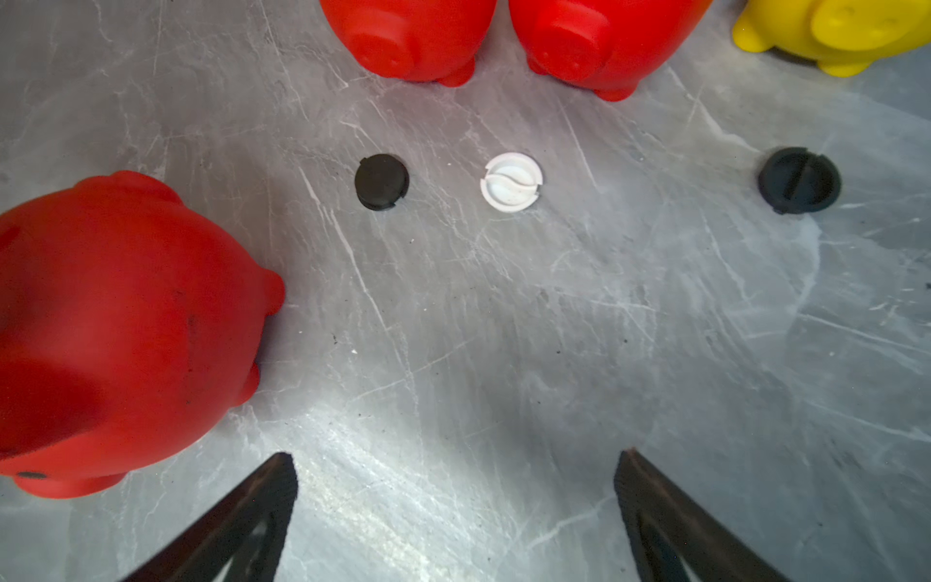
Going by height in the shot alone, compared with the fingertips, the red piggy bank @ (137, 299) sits higher.
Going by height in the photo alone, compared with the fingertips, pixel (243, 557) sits lower.
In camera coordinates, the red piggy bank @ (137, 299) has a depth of 118 millimeters.
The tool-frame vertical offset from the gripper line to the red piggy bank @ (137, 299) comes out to 31 millimeters up.
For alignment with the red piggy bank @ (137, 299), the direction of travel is left.
